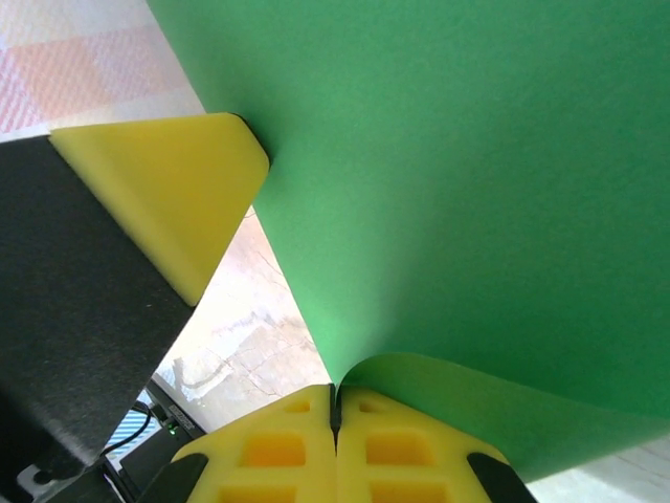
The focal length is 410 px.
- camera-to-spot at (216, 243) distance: 7.7cm
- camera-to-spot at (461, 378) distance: 8.2cm
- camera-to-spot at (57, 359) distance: 6.1cm
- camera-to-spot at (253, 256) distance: 12.9cm
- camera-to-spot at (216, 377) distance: 24.3cm
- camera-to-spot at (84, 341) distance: 6.3cm
